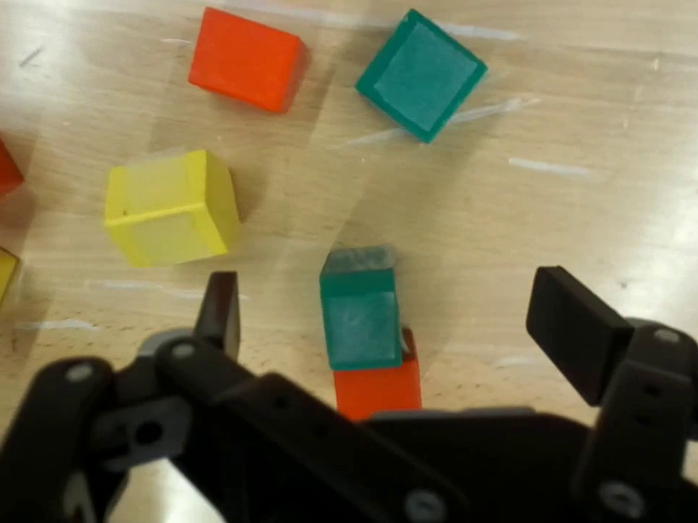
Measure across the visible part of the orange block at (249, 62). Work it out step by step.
True span ≈ 4.3 cm
Opposite edges: (195, 44), (300, 80)
Apparent span = √((300 − 195)² + (80 − 44)²) = 111 px
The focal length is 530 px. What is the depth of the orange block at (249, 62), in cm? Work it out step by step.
Depth = focal length × true span ÷ apparent span = 530 × 4.3 ÷ 111 = 20.5 cm
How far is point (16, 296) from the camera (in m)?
0.267
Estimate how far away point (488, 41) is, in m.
0.214
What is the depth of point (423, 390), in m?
0.243
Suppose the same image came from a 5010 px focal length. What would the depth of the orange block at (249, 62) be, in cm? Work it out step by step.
Depth = focal length × true span ÷ apparent span = 5010 × 4.3 ÷ 111 = 194.1 cm
